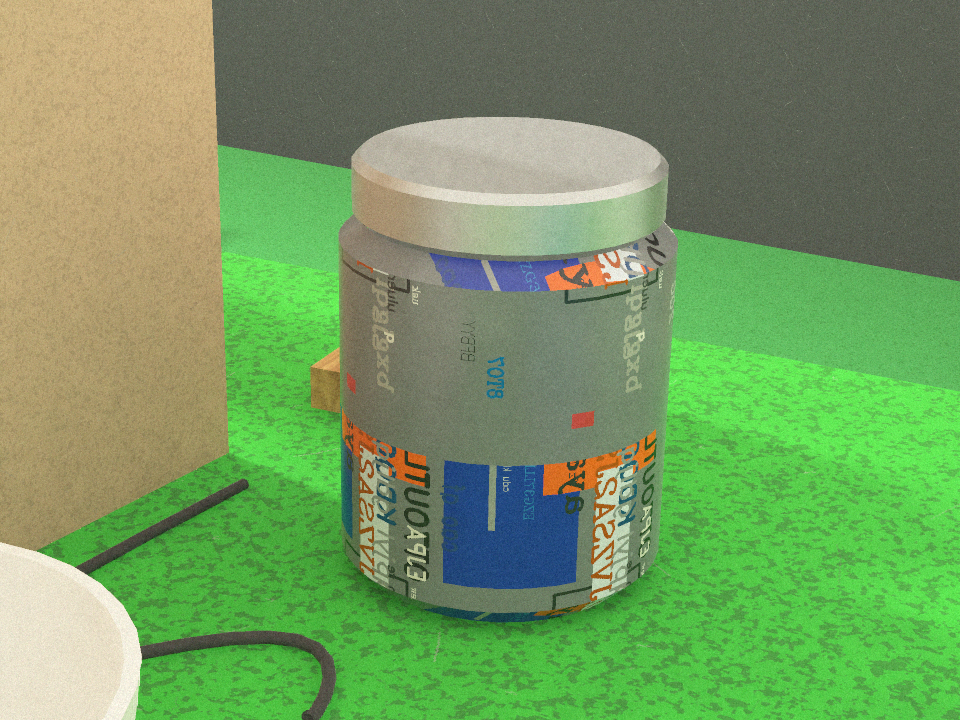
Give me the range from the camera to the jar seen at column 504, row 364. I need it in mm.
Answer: approximately 374 mm
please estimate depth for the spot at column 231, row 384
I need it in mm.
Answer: approximately 536 mm
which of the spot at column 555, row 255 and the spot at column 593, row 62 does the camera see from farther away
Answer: the spot at column 593, row 62
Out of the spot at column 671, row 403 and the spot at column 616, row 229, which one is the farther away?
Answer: the spot at column 671, row 403
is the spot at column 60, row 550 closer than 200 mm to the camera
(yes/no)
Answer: no
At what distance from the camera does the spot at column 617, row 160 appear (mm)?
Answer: approximately 392 mm
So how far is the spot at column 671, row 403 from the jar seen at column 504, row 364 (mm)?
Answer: approximately 165 mm
